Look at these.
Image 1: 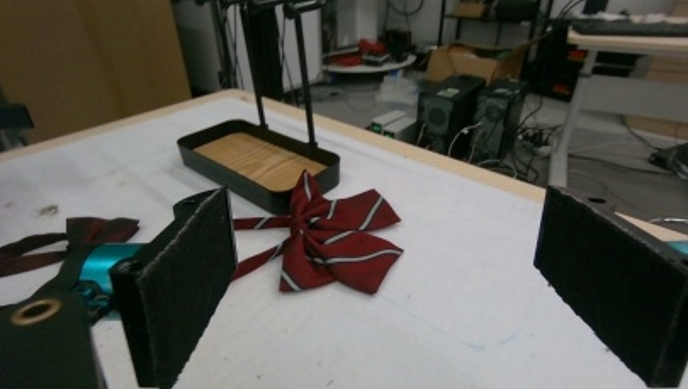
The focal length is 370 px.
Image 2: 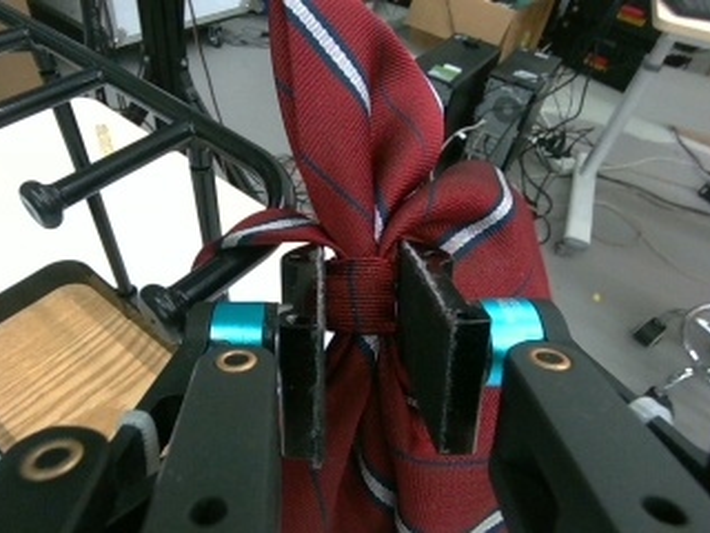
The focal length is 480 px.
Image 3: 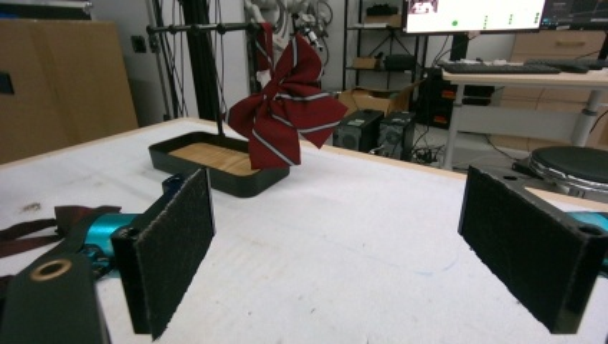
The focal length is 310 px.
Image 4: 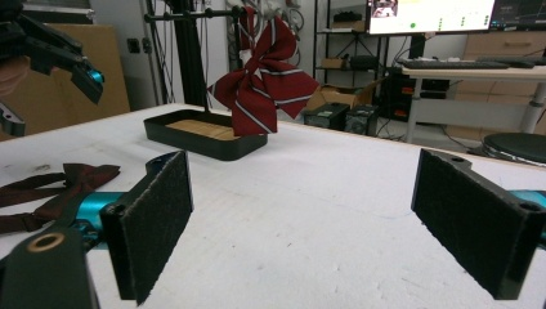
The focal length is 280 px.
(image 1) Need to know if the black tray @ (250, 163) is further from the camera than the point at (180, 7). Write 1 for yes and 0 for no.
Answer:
0
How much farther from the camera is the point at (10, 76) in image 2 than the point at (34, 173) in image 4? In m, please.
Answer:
1.182 meters
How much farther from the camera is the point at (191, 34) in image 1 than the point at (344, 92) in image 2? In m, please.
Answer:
2.076 meters
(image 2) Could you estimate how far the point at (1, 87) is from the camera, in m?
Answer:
Around 1.528 meters
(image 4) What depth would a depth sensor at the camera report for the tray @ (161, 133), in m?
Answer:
Around 0.435 meters
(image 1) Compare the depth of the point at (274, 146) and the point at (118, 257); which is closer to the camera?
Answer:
The point at (118, 257)
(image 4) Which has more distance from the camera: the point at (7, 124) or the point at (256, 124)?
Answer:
The point at (256, 124)
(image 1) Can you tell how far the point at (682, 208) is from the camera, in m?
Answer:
Around 1.456 meters
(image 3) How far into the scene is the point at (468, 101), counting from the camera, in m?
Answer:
Around 2.383 meters
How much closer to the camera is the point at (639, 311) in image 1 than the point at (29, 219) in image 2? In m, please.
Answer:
0.286 meters
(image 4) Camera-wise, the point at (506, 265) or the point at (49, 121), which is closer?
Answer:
The point at (506, 265)
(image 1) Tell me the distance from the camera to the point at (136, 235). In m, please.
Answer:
Around 0.349 meters
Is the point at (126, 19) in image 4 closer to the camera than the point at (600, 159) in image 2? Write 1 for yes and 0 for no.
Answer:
0
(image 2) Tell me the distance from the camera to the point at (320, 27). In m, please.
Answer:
Around 0.087 meters
